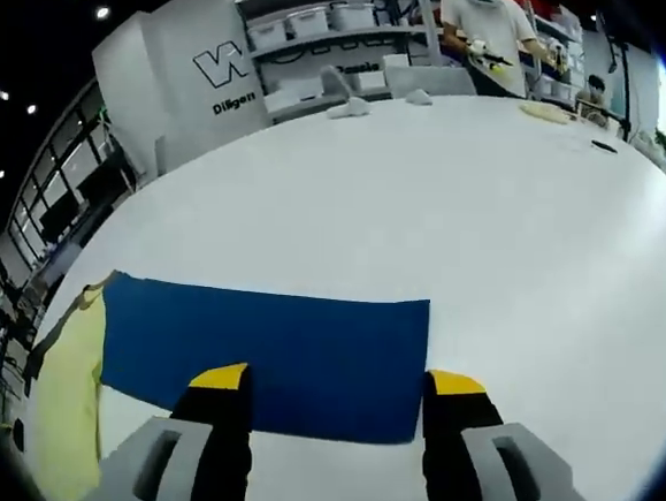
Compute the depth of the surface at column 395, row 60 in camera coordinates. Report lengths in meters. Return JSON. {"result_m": 1.537}
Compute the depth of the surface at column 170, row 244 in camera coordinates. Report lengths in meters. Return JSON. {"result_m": 0.293}
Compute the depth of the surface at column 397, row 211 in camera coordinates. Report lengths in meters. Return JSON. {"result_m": 0.223}
